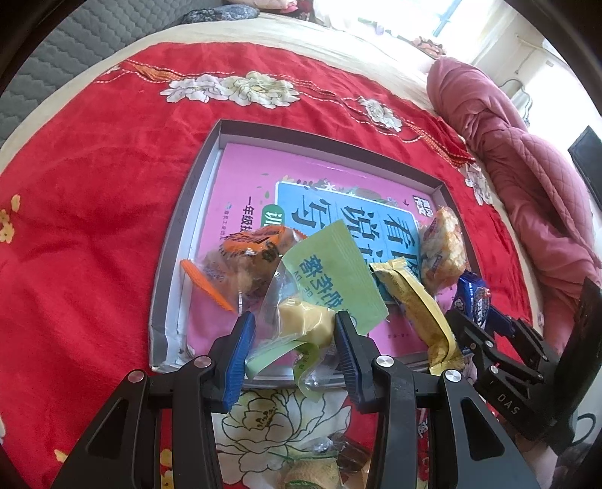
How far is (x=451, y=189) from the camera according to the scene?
308 millimetres

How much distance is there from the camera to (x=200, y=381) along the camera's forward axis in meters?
0.067

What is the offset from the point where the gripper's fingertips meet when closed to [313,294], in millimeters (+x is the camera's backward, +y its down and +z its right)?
(-2, -14, 10)

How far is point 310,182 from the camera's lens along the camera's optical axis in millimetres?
227

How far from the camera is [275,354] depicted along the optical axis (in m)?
0.099

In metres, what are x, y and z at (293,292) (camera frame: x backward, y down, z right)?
(-0.124, 0.019, -0.001)

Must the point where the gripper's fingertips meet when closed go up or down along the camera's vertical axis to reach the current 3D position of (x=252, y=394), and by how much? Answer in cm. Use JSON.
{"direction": "down", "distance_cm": 5.0}

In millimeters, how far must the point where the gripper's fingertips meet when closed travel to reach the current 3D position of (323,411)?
75

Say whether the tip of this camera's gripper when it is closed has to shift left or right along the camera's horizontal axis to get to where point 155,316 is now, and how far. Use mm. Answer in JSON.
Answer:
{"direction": "left", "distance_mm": 78}

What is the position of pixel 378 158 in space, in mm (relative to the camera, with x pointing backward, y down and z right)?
(-247, -119, 98)

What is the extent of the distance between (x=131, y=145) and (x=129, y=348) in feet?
0.629

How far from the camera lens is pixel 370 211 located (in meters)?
0.233

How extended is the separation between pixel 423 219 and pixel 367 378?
249 millimetres

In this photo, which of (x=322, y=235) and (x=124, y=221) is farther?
(x=124, y=221)

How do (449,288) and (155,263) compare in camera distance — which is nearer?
(155,263)

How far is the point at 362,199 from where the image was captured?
23.9cm

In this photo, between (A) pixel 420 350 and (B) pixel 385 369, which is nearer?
(B) pixel 385 369

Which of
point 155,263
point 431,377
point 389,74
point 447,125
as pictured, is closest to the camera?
point 431,377

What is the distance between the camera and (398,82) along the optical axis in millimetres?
603

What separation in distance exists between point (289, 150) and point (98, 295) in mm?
230

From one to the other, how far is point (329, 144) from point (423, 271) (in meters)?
0.167

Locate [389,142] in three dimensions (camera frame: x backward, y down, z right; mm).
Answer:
(-314, -183, 147)

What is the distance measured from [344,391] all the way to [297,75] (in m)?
0.481

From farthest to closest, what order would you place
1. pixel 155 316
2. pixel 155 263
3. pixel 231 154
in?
pixel 231 154, pixel 155 263, pixel 155 316

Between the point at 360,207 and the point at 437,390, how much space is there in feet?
0.646

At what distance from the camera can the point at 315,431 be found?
0.423 feet

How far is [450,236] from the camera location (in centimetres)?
18.9
